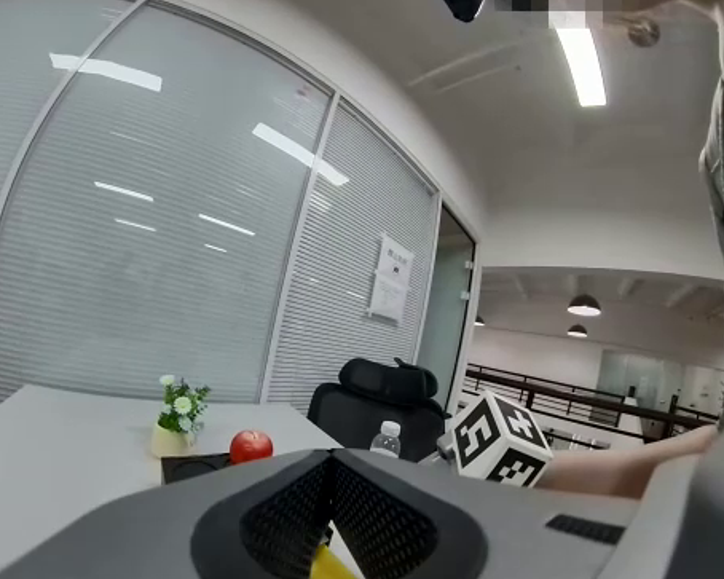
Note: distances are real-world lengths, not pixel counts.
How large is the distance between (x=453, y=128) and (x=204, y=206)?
246.6cm

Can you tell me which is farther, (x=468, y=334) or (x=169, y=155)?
(x=468, y=334)

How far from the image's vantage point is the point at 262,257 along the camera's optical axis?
942 mm

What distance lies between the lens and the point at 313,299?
1.12 metres

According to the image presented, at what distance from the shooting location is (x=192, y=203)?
2.452 ft

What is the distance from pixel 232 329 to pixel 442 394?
218.9 cm

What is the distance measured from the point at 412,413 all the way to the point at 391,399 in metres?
0.10

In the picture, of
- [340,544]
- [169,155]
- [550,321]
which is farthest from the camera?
[550,321]

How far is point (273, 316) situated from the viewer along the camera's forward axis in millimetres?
964

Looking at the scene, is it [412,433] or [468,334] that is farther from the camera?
[468,334]

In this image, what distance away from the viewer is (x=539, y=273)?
2.36 metres

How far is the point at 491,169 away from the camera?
9.461 ft

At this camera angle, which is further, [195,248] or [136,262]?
[195,248]

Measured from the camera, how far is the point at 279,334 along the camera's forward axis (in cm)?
98.9

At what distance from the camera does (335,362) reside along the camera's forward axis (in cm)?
120.5

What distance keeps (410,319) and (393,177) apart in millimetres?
956

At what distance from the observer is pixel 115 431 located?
13.70 inches

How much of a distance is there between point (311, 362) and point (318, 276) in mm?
418

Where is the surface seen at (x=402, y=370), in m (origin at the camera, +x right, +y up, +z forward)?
(0.168, -0.322, 0.927)

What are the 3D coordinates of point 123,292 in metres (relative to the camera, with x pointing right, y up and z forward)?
(-0.777, 0.019, 0.575)

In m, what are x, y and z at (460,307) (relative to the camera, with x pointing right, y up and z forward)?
(1.026, -0.166, 2.471)

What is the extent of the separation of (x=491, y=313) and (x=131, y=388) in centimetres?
625.6

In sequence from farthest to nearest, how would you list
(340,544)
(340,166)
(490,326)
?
(490,326)
(340,166)
(340,544)
